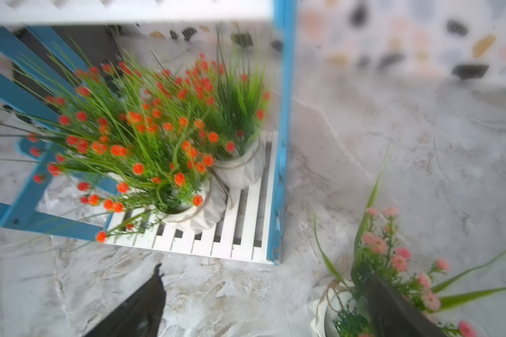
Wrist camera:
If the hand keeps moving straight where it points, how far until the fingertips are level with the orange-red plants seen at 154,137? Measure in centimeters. I'd say 13.5 cm.
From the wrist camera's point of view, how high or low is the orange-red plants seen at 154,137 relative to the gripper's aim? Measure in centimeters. Offset is 2.3 cm up.
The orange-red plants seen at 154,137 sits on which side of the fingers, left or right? Should be left.
